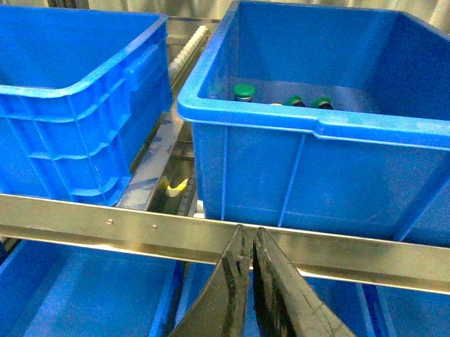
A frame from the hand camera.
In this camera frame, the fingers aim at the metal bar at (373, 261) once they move down.
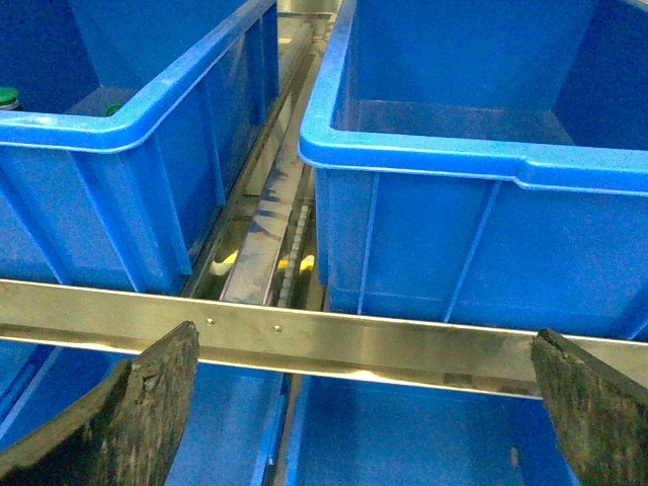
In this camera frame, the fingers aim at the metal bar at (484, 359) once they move down.
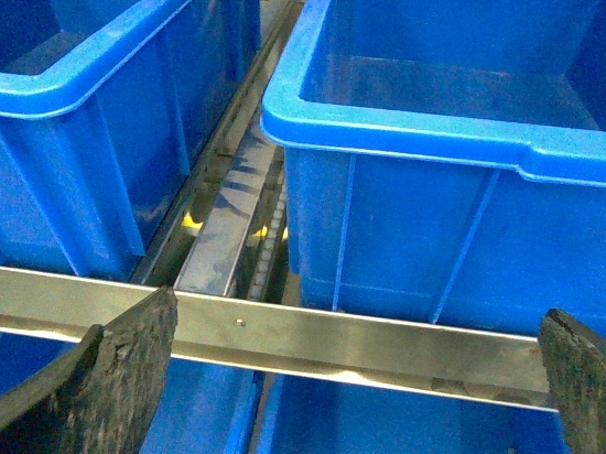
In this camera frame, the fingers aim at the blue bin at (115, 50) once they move up.
